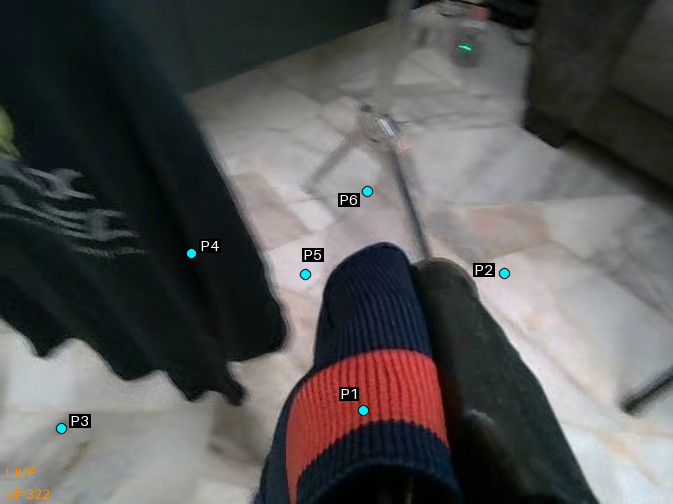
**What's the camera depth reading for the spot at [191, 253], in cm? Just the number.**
28.6

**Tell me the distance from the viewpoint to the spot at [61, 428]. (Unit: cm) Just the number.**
71.6

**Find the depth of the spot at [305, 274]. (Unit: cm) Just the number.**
88.5

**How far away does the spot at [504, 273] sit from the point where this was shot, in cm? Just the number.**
89.6

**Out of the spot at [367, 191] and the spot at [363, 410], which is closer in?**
spot at [363, 410]

